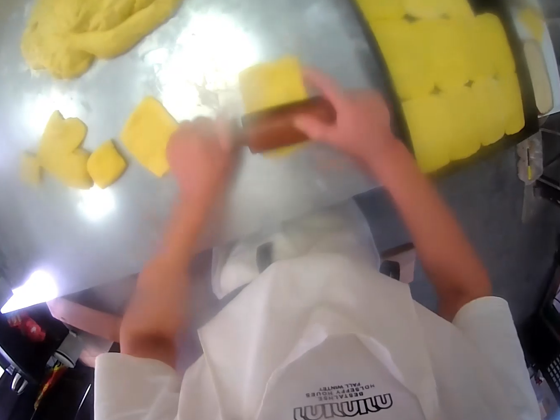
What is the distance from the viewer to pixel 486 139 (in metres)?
0.384

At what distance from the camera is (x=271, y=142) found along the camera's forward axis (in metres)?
0.339

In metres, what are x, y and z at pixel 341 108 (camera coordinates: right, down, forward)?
(0.081, -0.130, 0.305)

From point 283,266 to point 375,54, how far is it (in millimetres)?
347

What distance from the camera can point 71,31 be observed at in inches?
9.17

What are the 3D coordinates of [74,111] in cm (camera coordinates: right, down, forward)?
(-38.0, -18.7, 33.7)

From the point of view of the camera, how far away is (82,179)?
0.389 metres

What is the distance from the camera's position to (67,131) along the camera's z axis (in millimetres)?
346

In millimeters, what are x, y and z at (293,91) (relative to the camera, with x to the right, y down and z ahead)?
(23, -179, 359)

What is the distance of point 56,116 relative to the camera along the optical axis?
331 mm

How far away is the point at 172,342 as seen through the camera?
29.0cm

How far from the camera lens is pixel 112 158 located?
0.354 m

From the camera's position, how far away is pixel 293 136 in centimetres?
32.9
